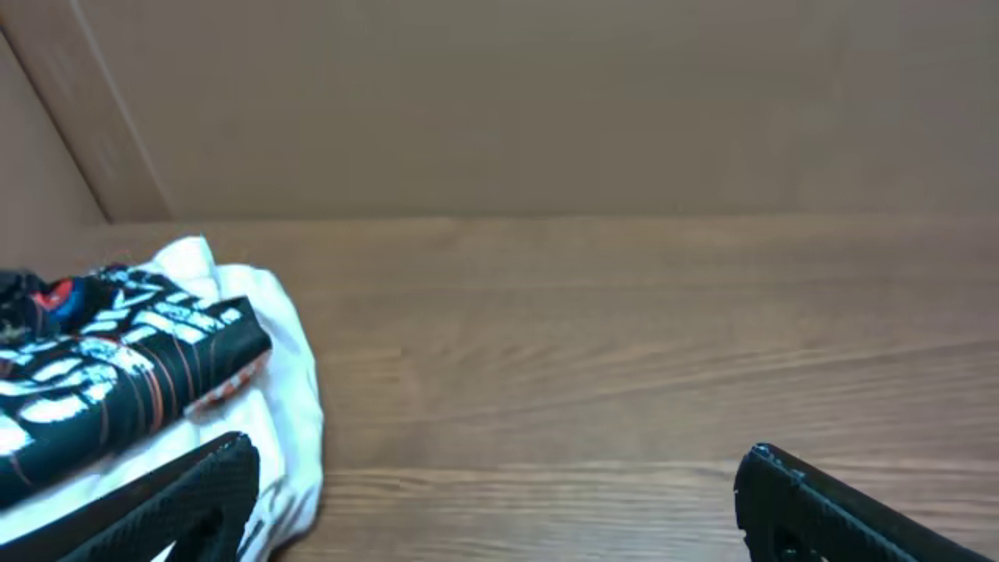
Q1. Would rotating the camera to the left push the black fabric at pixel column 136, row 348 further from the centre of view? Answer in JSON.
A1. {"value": "no"}

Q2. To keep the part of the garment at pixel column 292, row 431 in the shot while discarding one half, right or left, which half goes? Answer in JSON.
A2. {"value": "right"}

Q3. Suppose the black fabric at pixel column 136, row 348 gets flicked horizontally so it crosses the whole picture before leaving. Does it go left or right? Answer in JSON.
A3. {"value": "right"}

